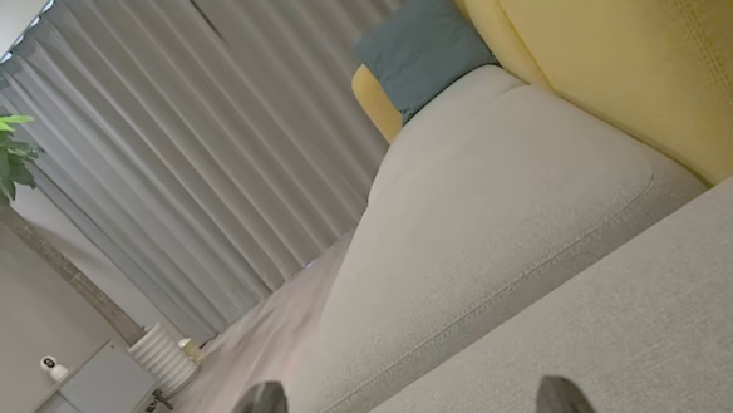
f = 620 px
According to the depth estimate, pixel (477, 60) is 2.73 m from the camera.
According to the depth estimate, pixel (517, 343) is 0.41 m from the camera.
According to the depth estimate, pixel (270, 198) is 4.05 m from the camera.
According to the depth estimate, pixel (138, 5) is 3.90 m from the camera.
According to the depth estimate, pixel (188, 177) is 4.09 m from the camera.
